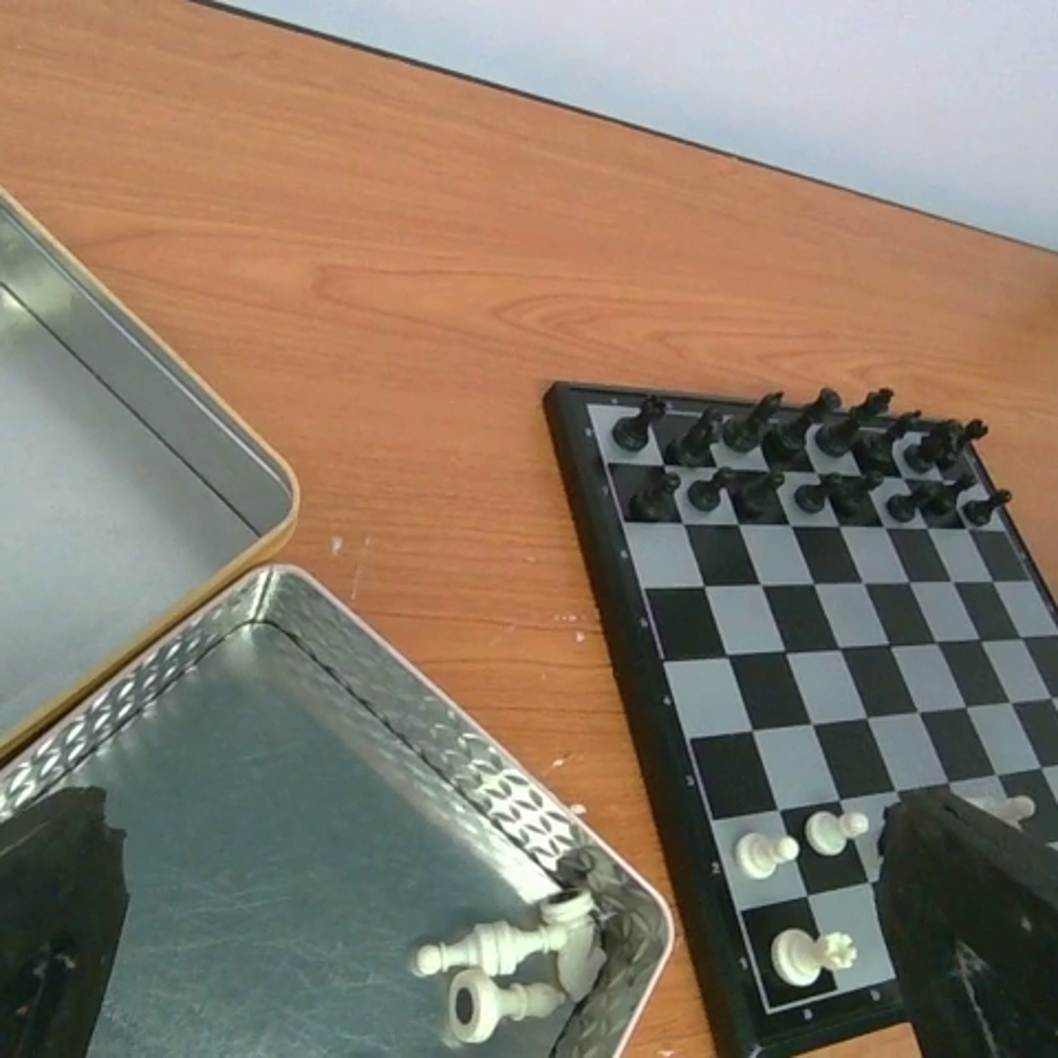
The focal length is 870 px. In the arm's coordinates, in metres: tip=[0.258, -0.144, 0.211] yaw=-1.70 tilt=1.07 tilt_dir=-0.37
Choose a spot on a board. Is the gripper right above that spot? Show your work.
Board: at (814, 662)
Spot straight below the gripper: (244, 1002)
Gap right in the image ≈ 0.221 m
Gap up in the image ≈ 0.137 m
Image right, in the arm's axes = (cos(yaw), sin(yaw)) = (cos(-1.70), sin(-1.70)) = (-0.129, -0.992)
Image up, in the arm's axes = (-sin(yaw), cos(yaw)) = (0.992, -0.129)
Move = gap right × image right + gap up × image up = 0.221 × (-0.129, -0.992) + 0.137 × (0.992, -0.129) = (0.107, -0.237) m
New position = tip + move = (0.258, -0.144) + (0.107, -0.237) = (0.365, -0.381) m
Distance to move = √(0.107² + (-0.237)²) = 0.260 m
Lined up (within 0.02 m)? 0.260 ≥ 0.02, so no
